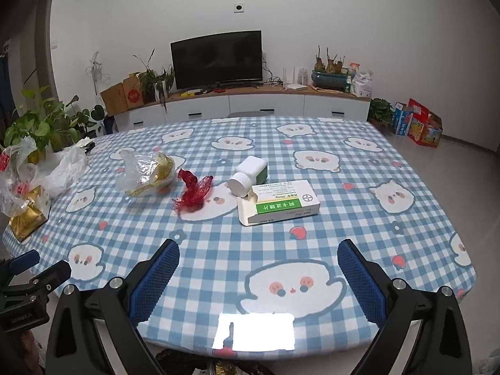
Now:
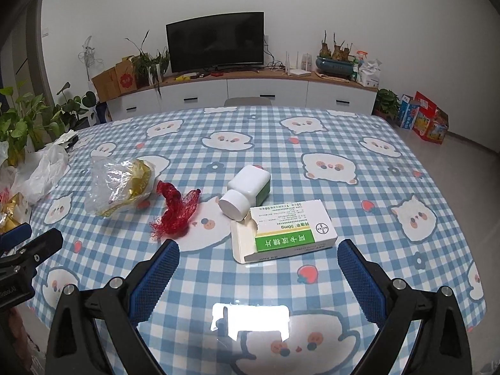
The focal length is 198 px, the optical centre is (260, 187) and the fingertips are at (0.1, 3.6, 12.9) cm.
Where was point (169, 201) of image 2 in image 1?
[188, 184]
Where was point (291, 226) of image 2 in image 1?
[283, 196]
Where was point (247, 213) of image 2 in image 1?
[250, 189]
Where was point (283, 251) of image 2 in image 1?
[277, 213]
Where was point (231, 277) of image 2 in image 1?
[237, 236]
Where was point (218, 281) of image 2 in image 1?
[227, 239]
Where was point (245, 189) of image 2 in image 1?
[248, 171]
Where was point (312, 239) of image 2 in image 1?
[300, 205]
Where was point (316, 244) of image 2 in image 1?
[303, 209]
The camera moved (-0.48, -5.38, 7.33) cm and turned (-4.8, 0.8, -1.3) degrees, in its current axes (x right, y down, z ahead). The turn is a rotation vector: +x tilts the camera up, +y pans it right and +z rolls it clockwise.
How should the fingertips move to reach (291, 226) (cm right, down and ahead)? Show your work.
In image 1: (283, 196)
Lens distortion: small
Without the rotation = (283, 196) rotated by (4.8, -0.8, 1.3) degrees = (280, 180)
Shift in y = 180 − 226 = -46 px
Pixels from centre = 180 − 187 = -7 px
Depth = (focal length × move down − pixels from centre × move ahead) ÷ shift = (198 × (-5.38) − (-7) × 7.33) ÷ (-46) = (-1065.24 − (-51.31)) ÷ (-46) = -1013.93 ÷ (-46) = 22.0 cm
Right of the camera = (x − centre x) × depth ÷ focal length = (291 − 260) × 22.0 ÷ 198 = 3.4 cm
Down from the camera = (y − centre y) × depth ÷ focal length = (226 − 187) × 22.0 ÷ 198 = 4.3 cm
From the fingertips = (right, down, depth) − fingertips = (3.4, 4.3, 22.0) − (0.1, 3.6, 12.9) = (3.3, 0.7, 9.1) cm
If I closed now, would that point be between the fingertips? no
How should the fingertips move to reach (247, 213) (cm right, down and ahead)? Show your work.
In image 1: (250, 189)
Lens distortion: small
Without the rotation = (250, 189) rotated by (4.8, -0.8, 1.3) degrees = (247, 172)
Shift in y = 172 − 213 = -41 px
Pixels from centre = 172 − 187 = -15 px
Depth = (focal length × move down − pixels from centre × move ahead) ÷ shift = (198 × (-5.38) − (-15) × 7.33) ÷ (-41) = (-1065.24 − (-109.95)) ÷ (-41) = -955.29 ÷ (-41) = 23.3 cm
Right of the camera = (x − centre x) × depth ÷ focal length = (247 − 260) × 23.3 ÷ 198 = -1.5 cm
Down from the camera = (y − centre y) × depth ÷ focal length = (213 − 187) × 23.3 ÷ 198 = 3.1 cm
From the fingertips = (right, down, depth) − fingertips = (-1.5, 3.1, 23.3) − (0.1, 3.6, 12.9) = (-1.6, -0.5, 10.4) cm
If I closed now, would that point be between the fingertips? no
